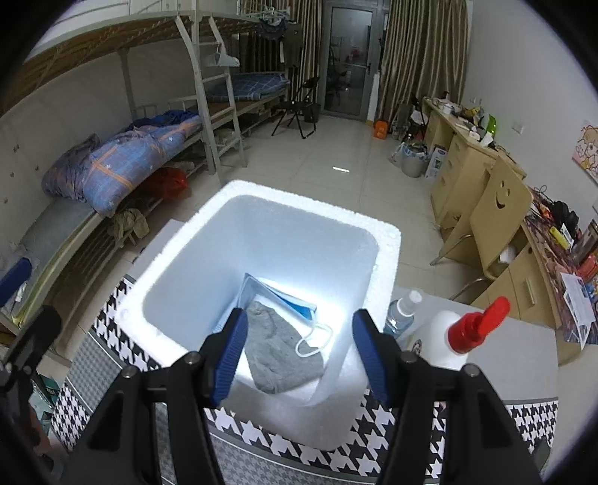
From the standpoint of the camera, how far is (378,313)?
13.7 cm

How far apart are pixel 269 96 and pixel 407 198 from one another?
2087 millimetres

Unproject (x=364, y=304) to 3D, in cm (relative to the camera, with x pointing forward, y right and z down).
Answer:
(14.2, 4.3, 3.3)

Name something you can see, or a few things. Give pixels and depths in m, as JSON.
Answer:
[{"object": "grey cloth", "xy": [277, 354], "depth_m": 0.233}]

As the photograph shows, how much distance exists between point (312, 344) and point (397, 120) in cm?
315.8

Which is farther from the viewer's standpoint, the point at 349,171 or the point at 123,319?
the point at 349,171

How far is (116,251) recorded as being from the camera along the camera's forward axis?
127.1 centimetres

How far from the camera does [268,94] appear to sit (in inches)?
94.15

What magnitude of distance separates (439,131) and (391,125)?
3.773 feet

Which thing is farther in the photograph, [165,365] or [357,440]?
[357,440]

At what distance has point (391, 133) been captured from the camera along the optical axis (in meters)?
2.738

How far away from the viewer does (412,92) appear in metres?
2.315

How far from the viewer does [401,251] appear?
4.650 feet

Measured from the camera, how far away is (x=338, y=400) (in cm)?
10.3

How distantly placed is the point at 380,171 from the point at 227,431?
230.8 centimetres

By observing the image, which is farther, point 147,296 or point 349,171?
point 349,171

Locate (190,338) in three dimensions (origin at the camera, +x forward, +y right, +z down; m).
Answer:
(0.200, -0.109, 0.084)

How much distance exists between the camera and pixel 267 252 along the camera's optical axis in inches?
9.98
